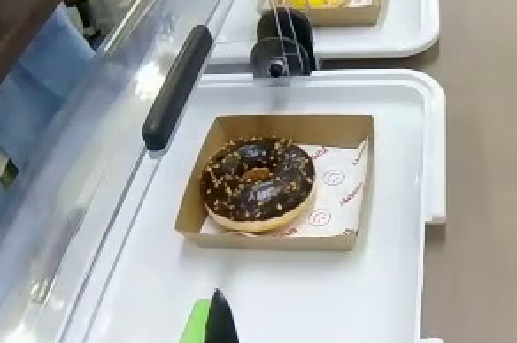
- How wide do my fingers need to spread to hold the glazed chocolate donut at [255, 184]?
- approximately 89 millimetres
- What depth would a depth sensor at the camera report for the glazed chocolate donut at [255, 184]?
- approximately 498 millimetres
